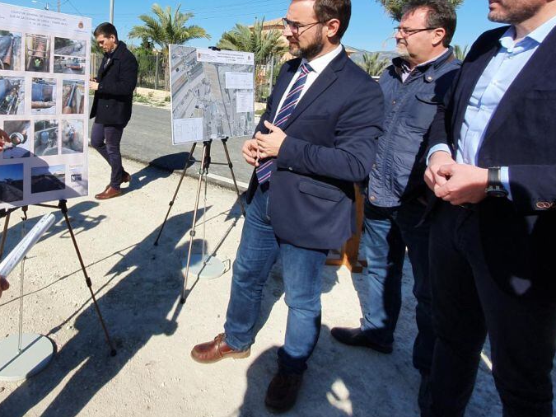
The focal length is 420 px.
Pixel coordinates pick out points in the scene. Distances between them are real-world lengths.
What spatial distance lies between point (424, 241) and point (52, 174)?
2183 millimetres

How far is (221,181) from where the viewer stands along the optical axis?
6.11 meters

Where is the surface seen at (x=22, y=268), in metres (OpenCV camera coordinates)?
(-1.58, 0.37, 2.43)

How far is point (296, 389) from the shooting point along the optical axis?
2378mm

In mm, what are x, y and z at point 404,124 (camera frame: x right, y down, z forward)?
(734, -500, 2617)

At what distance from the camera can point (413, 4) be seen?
271 cm

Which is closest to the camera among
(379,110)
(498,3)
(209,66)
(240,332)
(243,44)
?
(498,3)

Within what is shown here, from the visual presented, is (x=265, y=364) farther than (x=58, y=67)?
Yes

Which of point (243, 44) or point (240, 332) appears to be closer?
point (240, 332)

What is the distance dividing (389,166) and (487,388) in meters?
1.42

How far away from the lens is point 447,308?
6.24 feet

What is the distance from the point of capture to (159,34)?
2492 cm

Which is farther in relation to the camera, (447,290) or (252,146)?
(252,146)

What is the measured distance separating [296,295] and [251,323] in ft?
1.48

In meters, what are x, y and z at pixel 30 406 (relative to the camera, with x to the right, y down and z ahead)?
(-1.30, 1.04, 2.09)

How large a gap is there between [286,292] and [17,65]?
6.08 ft

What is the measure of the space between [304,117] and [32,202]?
1.62 meters

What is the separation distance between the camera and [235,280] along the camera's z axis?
2476 millimetres

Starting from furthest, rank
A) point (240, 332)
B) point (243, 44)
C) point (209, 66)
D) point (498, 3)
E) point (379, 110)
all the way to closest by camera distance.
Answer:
point (243, 44), point (209, 66), point (240, 332), point (379, 110), point (498, 3)

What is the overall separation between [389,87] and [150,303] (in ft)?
7.51

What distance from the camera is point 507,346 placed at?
5.33ft

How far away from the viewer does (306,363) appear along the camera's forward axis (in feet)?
7.71

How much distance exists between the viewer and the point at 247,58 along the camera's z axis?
367 centimetres
